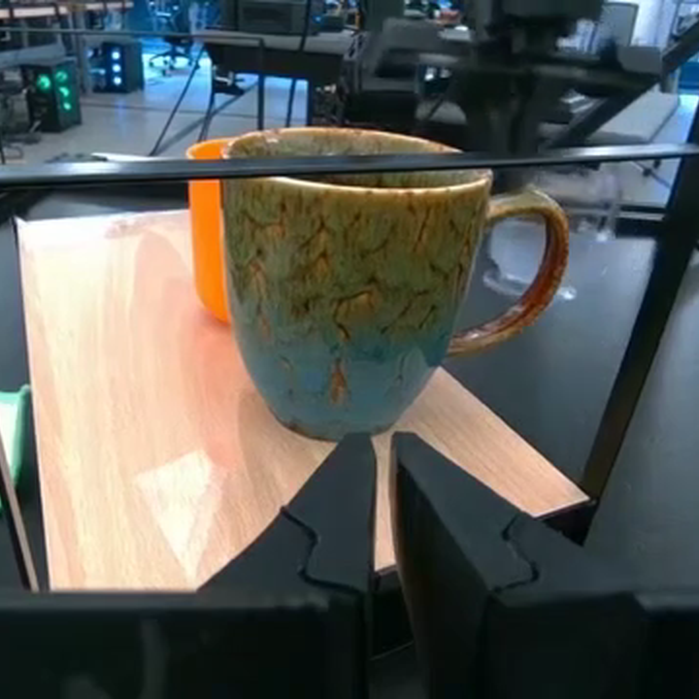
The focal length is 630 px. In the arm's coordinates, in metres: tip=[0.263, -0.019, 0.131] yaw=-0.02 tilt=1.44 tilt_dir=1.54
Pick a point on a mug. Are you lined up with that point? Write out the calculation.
Mug: pixel (360, 292)
Going straight down, the gripper lands: below the image
Error right in the image ~ 0.003 m
Error up in the image ~ 0.115 m
Image right, in the arm's axes = (cos(yaw), sin(yaw)) = (cos(-0.02), sin(-0.02)) = (1.000, -0.020)
Image up, in the arm's axes = (-sin(yaw), cos(yaw)) = (0.020, 1.000)
Move = error right * image right + error up * image up = 0.003 * (1.000, -0.020) + 0.115 * (0.020, 1.000) = (0.005, 0.115) m
New position = tip + move = (0.263, -0.019) + (0.005, 0.115) = (0.268, 0.096) m
Distance to move = sqrt(0.005**2 + 0.115**2) = 0.115 m
Lined up (within 0.02 m)? 0.115 >= 0.02, so no
